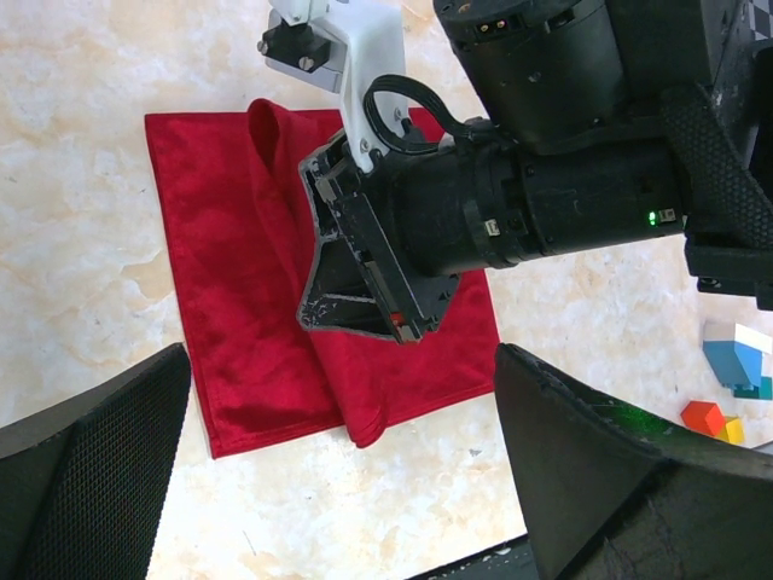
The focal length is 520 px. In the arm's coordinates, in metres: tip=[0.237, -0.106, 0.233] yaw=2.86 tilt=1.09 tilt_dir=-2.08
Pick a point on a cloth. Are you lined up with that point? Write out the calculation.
Cloth: at (289, 381)
Going straight down, the gripper lands at: (210, 369)
Error right in the image ~ 0.056 m
Error up in the image ~ -0.008 m
Image right, in the arm's axes = (cos(yaw), sin(yaw)) = (cos(2.86), sin(2.86)) = (-0.961, 0.278)
Image up, in the arm's axes = (-sin(yaw), cos(yaw)) = (-0.278, -0.961)
Move = error right * image right + error up * image up = 0.056 * (-0.961, 0.278) + (-0.008) * (-0.278, -0.961) = (-0.052, 0.023) m
New position = tip + move = (0.237, -0.106) + (-0.052, 0.023) = (0.185, -0.083) m
Length of the move = sqrt((-0.052)**2 + 0.023**2) = 0.057 m
Lined up (within 0.02 m)? 0.057 >= 0.02, so no
